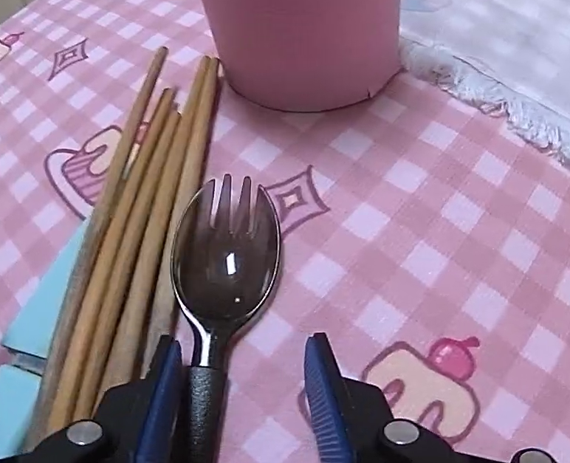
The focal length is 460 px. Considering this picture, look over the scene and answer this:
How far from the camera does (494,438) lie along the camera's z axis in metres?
0.112

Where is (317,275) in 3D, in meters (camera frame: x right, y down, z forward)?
(0.010, 0.014, 0.144)

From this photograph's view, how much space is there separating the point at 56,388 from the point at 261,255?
77mm

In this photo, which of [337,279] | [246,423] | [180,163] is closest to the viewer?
[246,423]

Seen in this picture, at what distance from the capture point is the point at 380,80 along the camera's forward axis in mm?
179

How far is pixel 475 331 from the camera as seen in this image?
129mm

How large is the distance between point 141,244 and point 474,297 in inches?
4.31

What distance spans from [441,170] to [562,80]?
0.089 m

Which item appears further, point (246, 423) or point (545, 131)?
point (545, 131)

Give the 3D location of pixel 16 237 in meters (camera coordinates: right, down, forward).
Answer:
(-0.108, 0.002, 0.162)

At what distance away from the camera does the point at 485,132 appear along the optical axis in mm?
167

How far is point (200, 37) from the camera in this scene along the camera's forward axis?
8.41 inches

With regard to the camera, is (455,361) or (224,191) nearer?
(455,361)

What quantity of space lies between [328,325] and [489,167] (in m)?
0.085

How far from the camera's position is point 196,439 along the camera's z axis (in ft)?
0.373

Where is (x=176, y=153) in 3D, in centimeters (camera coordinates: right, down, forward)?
(-4.0, -2.9, 16.5)

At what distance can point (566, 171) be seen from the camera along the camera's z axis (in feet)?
0.507

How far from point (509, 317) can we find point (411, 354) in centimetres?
3.5

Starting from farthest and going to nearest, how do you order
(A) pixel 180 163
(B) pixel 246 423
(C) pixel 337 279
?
1. (A) pixel 180 163
2. (C) pixel 337 279
3. (B) pixel 246 423

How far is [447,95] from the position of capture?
7.01 inches

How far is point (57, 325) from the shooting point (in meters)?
0.131

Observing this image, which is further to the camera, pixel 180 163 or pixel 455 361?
pixel 180 163
